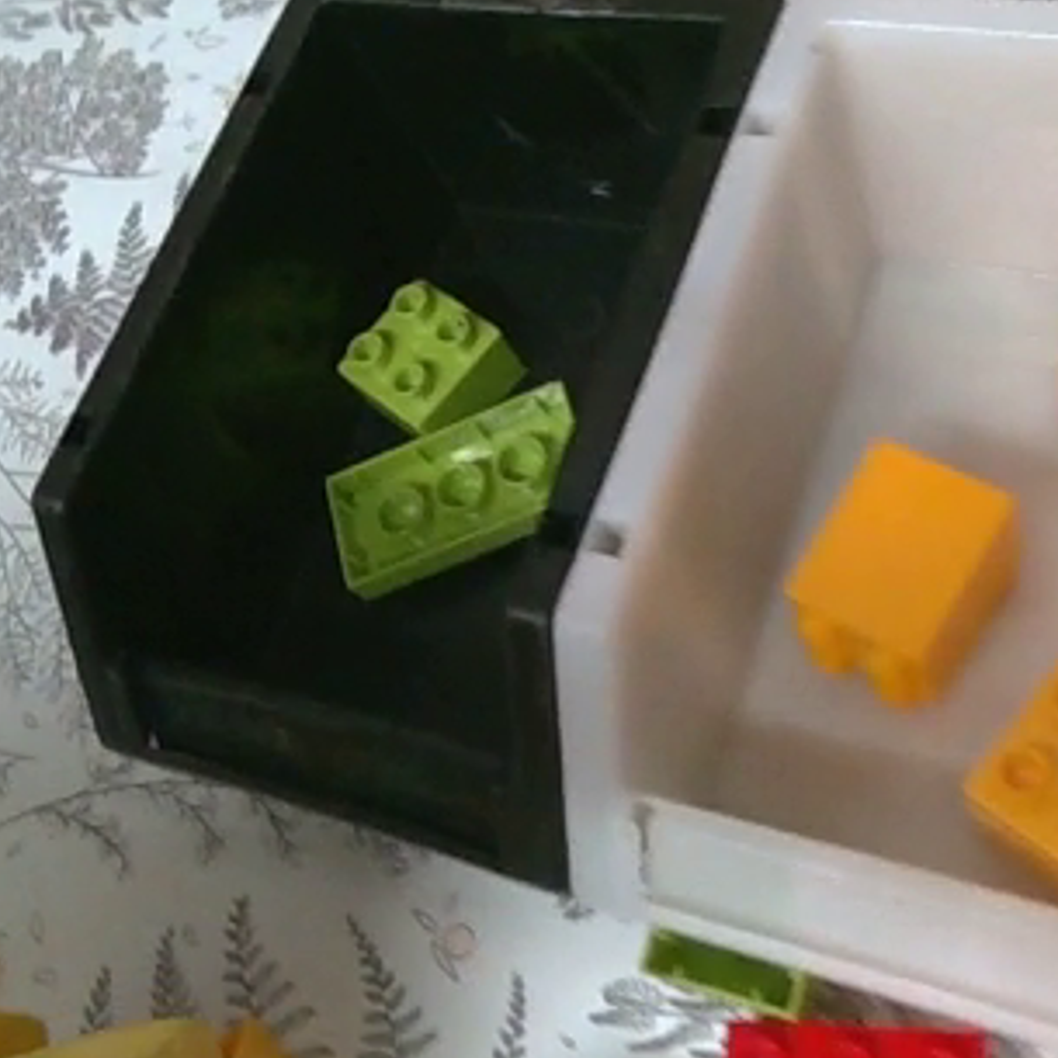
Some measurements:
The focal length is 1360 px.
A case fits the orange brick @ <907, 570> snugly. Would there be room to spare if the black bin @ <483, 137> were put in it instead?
no
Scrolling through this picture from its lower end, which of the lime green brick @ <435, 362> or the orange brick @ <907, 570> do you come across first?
the orange brick
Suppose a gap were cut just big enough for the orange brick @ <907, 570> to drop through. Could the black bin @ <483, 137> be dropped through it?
no
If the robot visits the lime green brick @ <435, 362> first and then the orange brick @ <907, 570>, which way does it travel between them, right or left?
right
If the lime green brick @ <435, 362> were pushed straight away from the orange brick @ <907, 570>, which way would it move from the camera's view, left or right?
left
